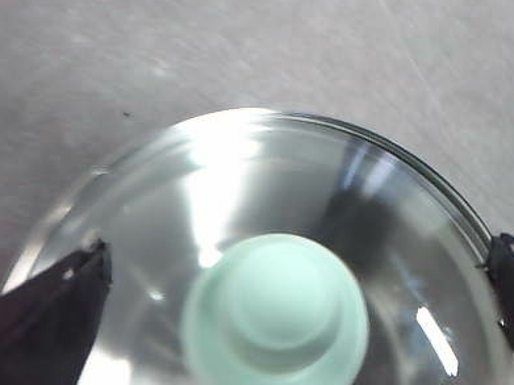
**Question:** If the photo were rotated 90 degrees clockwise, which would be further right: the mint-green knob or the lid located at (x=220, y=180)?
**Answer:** The lid.

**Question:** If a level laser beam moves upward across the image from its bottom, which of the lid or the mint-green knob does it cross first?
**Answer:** The mint-green knob.

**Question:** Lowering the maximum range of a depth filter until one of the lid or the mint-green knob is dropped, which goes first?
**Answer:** The lid.

